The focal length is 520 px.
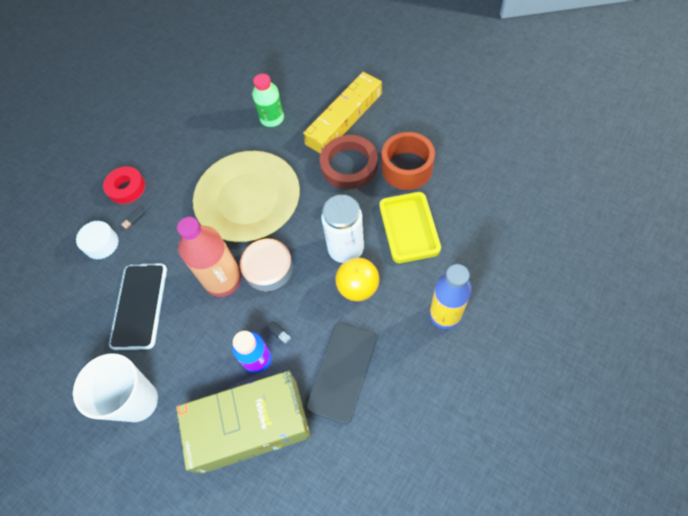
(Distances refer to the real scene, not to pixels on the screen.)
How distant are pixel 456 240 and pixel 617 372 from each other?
1.055 feet

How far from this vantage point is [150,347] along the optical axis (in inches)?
33.57

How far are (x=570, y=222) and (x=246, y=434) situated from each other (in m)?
0.639

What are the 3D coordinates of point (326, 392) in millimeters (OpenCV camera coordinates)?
(-27, 205, 798)

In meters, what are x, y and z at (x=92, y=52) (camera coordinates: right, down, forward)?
(-0.566, -0.463, 1.178)

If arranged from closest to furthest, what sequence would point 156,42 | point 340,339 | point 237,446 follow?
point 237,446 → point 340,339 → point 156,42

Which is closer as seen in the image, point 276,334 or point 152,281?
point 276,334

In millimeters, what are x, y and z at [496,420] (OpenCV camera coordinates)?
(225, 239, 772)

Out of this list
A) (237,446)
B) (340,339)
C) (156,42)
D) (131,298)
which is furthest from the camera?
(156,42)

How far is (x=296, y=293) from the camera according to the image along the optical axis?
2.897ft

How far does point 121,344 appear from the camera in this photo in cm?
85.4

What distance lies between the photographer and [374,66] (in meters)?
1.103

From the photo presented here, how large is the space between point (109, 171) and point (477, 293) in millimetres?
734

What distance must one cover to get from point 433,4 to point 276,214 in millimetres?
631

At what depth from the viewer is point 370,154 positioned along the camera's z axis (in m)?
0.973

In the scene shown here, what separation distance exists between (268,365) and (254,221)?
26.8 cm

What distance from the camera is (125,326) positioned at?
86.7 cm

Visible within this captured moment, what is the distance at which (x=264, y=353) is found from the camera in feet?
2.590

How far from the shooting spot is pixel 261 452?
76.1 cm

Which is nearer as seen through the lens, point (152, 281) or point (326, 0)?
point (152, 281)

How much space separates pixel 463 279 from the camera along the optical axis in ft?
2.321

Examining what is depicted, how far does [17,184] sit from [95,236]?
24.5cm

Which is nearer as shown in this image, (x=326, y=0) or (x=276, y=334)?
(x=276, y=334)
